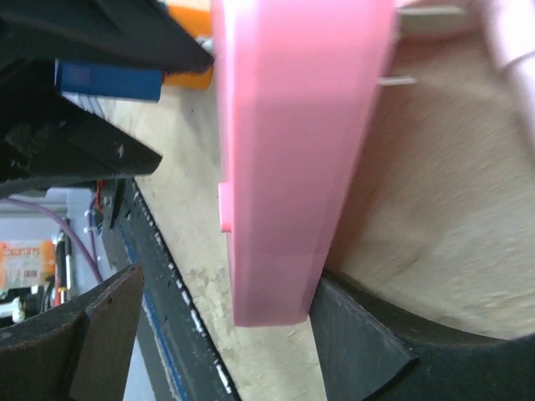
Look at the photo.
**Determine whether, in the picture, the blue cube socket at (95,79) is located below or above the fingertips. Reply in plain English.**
The blue cube socket at (95,79) appears above the fingertips in the picture.

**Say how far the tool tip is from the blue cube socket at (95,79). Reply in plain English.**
Roughly 13.3 cm.

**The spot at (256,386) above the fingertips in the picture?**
No.

